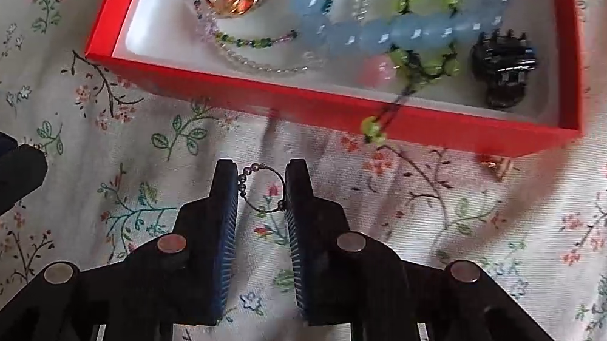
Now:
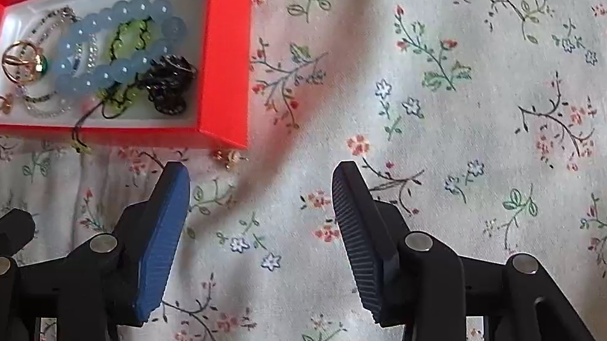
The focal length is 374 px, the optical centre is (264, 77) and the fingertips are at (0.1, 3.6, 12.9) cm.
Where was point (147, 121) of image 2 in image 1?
[481, 110]
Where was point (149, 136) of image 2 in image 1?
[493, 132]
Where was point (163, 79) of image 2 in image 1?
[521, 60]
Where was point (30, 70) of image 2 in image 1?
out of view
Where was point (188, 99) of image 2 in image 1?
[528, 91]
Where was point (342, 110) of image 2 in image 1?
[606, 129]
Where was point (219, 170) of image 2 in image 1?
[487, 180]
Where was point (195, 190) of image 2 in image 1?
[459, 202]
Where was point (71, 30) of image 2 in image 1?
out of view
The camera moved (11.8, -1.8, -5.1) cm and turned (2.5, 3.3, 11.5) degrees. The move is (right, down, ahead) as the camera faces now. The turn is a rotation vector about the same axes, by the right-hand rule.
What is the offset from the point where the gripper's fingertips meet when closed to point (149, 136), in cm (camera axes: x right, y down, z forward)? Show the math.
Same point in image 1: (493, 132)
Lens distortion: too large to triangulate
Depth by eye: about 15.7 cm
Right of the camera: about -5.0 cm
Down from the camera: about 2.6 cm
Offset = (right, down, depth) - fingertips = (-5.0, 2.6, 15.7) - (0.1, 3.6, 12.9) = (-5.1, -1.0, 2.8) cm
If I closed now, would that point be between the fingertips? no
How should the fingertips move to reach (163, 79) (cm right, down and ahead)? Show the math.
Same point in image 1: (521, 60)
Lens distortion: too large to triangulate
Depth by eye: about 16.0 cm
Right of the camera = (x - centre x) * depth / focal length = (163 - 264) * 16.0 / 374 = -4.3 cm
Down from the camera = (y - centre y) * depth / focal length = (79 - 77) * 16.0 / 374 = 0.1 cm
Offset = (right, down, depth) - fingertips = (-4.3, 0.1, 16.0) - (0.1, 3.6, 12.9) = (-4.4, -3.5, 3.1) cm
If I closed now, would that point be between the fingertips? no
